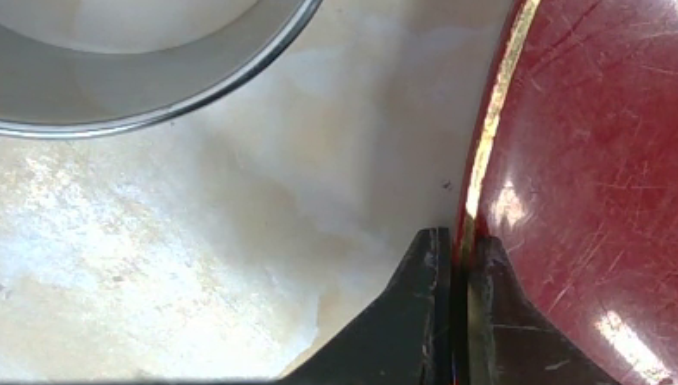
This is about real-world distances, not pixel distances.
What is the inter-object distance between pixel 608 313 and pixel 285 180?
7.5 cm

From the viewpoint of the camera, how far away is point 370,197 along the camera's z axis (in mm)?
146

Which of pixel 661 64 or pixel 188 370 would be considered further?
pixel 188 370

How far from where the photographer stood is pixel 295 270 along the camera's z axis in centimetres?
15.0

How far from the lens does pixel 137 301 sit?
14.9 cm

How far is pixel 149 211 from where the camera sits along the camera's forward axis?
141 mm

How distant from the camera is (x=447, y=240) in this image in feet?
0.452

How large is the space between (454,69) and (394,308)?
53 millimetres

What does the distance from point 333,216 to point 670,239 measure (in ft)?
0.234

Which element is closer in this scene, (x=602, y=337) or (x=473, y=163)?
(x=473, y=163)

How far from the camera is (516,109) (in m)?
0.135

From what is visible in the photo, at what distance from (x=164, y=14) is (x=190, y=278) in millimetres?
50

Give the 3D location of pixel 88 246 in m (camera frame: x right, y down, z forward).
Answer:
(-0.044, 0.009, 0.143)

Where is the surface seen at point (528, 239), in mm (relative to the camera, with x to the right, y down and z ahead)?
(38, 9, 146)

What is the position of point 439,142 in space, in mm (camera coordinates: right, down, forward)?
(20, -10, 143)

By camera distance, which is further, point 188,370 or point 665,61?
point 188,370

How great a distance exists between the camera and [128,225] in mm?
142

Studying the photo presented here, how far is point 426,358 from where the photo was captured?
8.6cm

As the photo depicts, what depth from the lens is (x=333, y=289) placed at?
15.3cm

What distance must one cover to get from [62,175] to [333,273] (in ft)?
0.171
